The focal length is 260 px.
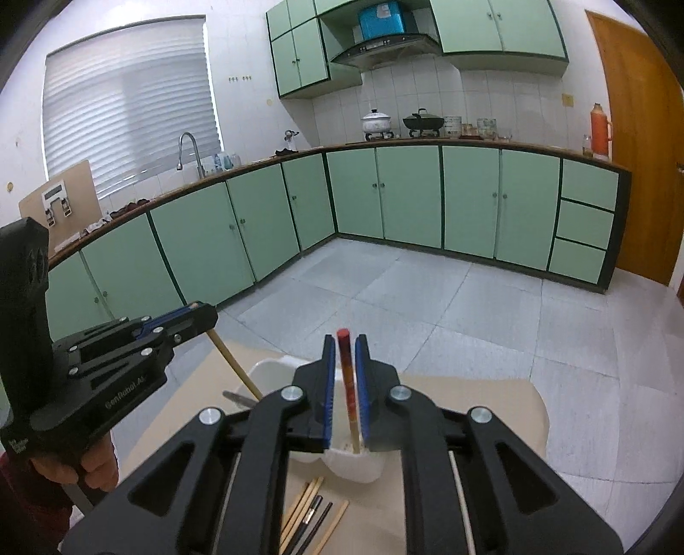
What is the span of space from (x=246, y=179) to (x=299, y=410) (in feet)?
5.26

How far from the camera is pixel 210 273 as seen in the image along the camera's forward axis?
4.596 ft

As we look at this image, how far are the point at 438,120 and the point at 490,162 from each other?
1.763 ft

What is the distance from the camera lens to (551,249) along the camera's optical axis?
115.4 cm

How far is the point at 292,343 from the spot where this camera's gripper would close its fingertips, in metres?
1.12

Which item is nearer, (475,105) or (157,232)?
(157,232)

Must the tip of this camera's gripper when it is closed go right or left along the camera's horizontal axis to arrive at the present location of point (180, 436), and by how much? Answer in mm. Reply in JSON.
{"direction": "left", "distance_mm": 47}

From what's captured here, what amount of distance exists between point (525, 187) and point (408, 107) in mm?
1193

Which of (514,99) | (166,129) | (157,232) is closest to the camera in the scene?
(157,232)

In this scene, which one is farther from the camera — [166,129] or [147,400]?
[166,129]

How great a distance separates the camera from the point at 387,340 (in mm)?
1120

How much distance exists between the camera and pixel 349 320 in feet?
4.21

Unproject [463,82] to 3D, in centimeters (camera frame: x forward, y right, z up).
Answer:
(136.0, 88.0, 144.4)

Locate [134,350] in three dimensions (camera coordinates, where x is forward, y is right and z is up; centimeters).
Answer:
(10.1, -10.9, -3.7)

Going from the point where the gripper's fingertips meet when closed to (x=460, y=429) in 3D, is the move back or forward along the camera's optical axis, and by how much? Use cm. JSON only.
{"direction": "back", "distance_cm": 6.4}

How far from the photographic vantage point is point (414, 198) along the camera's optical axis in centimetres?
161.7

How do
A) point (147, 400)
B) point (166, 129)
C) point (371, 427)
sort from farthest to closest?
point (166, 129) > point (147, 400) > point (371, 427)

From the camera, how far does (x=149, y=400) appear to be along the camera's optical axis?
91.0cm

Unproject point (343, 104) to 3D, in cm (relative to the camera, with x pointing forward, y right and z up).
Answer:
(208.0, -0.2, 165.9)

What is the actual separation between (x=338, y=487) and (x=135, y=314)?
4.621ft

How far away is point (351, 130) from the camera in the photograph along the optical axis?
7.171 ft

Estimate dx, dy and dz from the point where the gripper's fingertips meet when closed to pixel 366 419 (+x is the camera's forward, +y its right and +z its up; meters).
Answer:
(-0.055, 0.006, -0.008)

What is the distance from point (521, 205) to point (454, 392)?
1326 mm

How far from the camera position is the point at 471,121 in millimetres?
1500

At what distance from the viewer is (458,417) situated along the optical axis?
6.9 cm

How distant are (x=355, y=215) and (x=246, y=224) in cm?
86.8

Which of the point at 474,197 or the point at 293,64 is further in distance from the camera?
the point at 293,64
